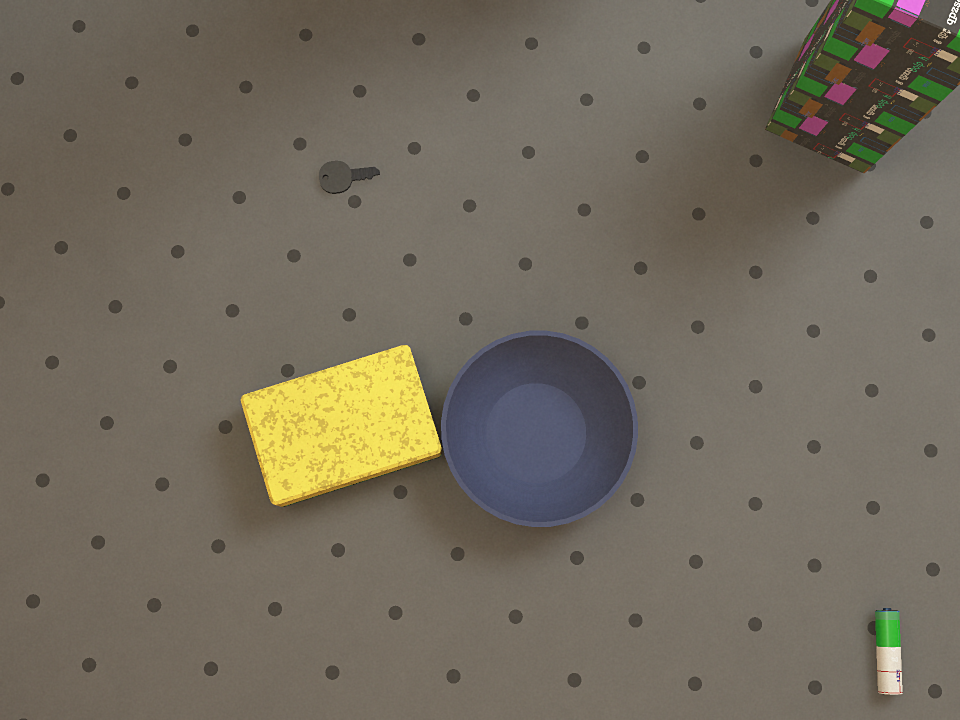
[request] Distance of the key at column 343, row 176 from the lens?
[reply] About 856 mm.
[request] Could you check if the sponge at column 341, row 426 is closer to the camera than 400 mm? Reply YES or NO.
[reply] NO.
[request] what is distance of the bowl at column 539, row 428 to the camera
[reply] About 834 mm.
[request] Measure how far the surface at column 292, row 65 and the key at column 343, row 176 are from each other.
[reply] About 83 mm.
[request] How far is the bowl at column 539, row 428 located from the battery at column 888, row 651?
[reply] About 250 mm.
[request] Distance of the battery at column 888, row 651 from the lens?
[reply] About 808 mm.
